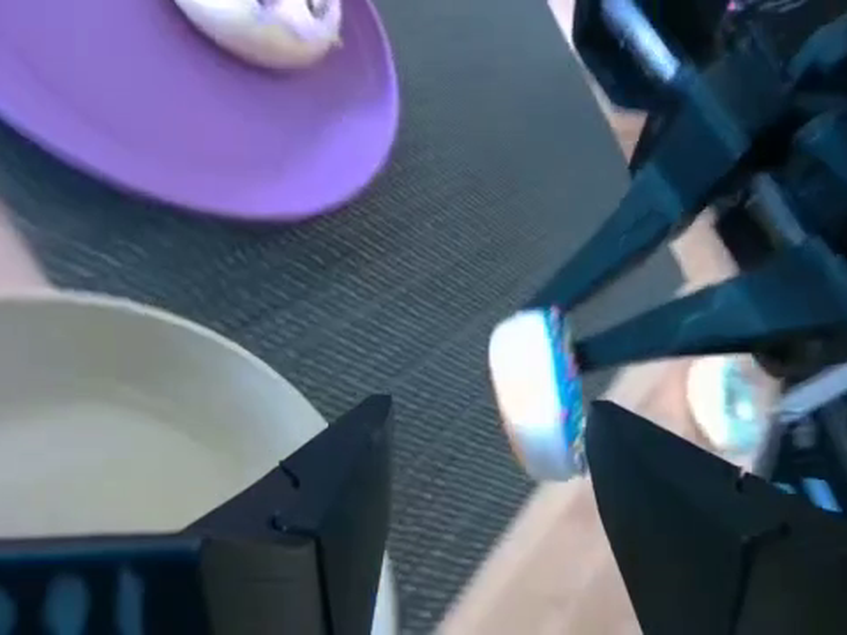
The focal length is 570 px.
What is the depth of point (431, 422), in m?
0.271
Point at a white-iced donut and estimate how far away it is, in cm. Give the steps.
Location: (277, 34)
Opposite edges: (205, 34), (337, 34)
Apparent size = 337 - 205 = 132 px
Physical size ≈ 5.6 cm
Depth = focal length * physical size / apparent size = 570 * 5.6 / 132 = 24.2 cm
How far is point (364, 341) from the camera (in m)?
0.258
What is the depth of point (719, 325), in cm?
14.2
